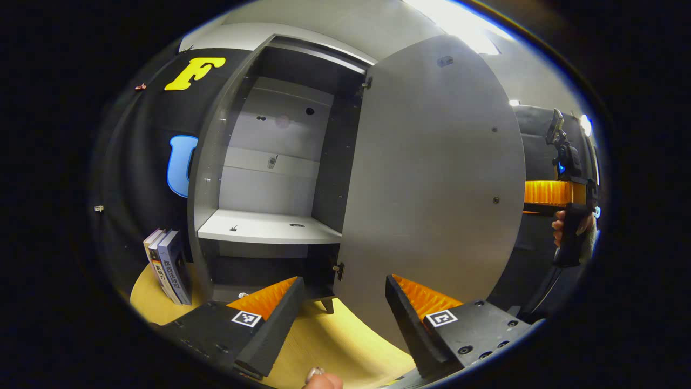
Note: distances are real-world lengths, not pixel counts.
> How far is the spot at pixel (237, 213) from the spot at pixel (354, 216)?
approximately 38.6 cm
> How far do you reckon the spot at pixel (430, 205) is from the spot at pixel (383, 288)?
approximately 20.2 cm
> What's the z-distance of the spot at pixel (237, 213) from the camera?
approximately 49.0 cm
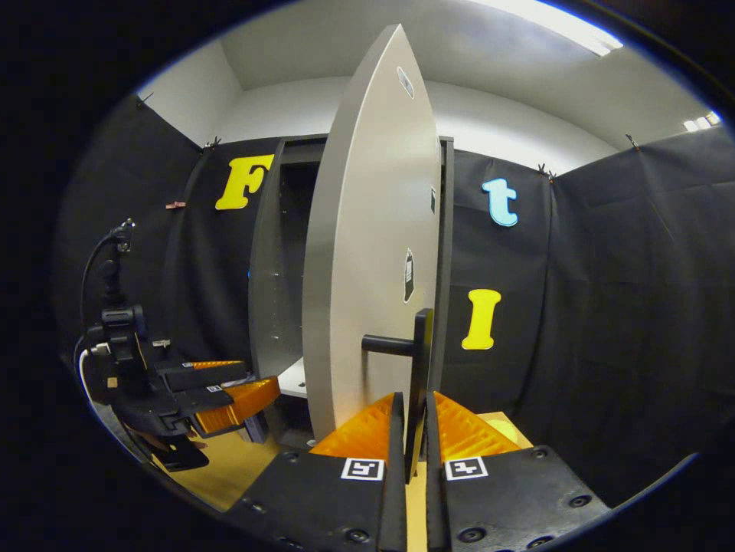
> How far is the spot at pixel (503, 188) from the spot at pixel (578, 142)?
approximately 101.9 cm
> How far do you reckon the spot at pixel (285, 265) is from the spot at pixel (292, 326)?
approximately 18.0 cm
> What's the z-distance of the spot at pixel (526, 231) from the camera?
approximately 91.2 cm
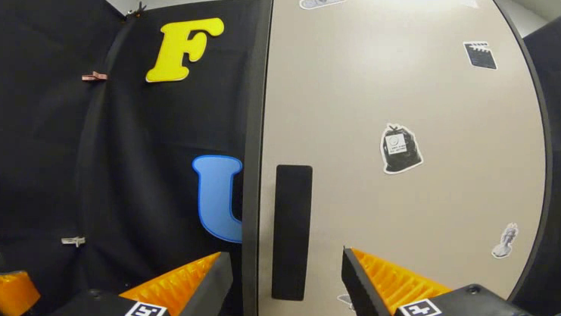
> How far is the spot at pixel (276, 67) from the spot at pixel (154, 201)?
approximately 71.5 cm
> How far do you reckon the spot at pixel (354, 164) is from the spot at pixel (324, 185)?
approximately 3.6 cm
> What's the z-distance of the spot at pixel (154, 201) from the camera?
approximately 74.1 cm
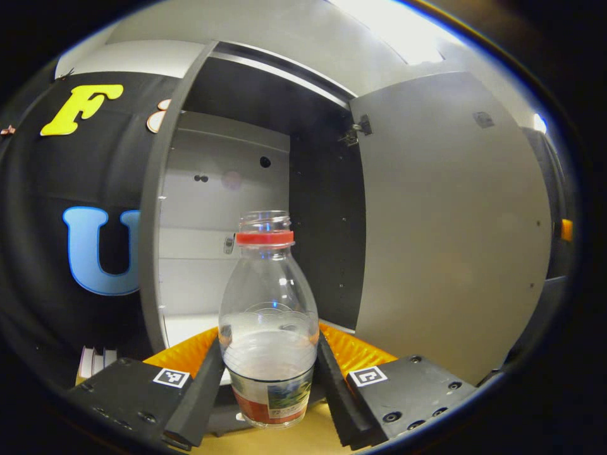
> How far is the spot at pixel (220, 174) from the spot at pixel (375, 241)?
approximately 40.6 cm
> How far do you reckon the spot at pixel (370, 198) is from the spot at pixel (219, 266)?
approximately 37.9 cm
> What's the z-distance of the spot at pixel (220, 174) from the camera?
approximately 47.1 cm
